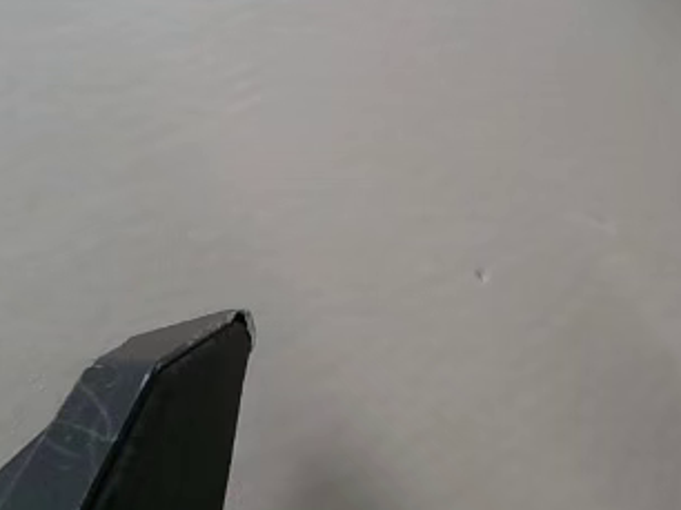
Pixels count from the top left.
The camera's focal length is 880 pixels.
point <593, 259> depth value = 5.9 inches
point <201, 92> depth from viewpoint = 6.1 inches
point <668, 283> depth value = 5.9 inches
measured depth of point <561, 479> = 5.0 inches
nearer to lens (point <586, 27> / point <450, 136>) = Point <450, 136>
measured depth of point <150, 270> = 5.2 inches
